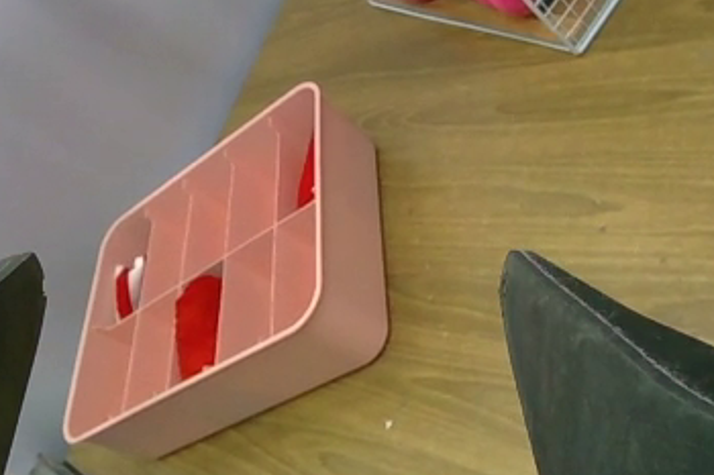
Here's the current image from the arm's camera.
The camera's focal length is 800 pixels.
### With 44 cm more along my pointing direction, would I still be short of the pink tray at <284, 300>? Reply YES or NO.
NO

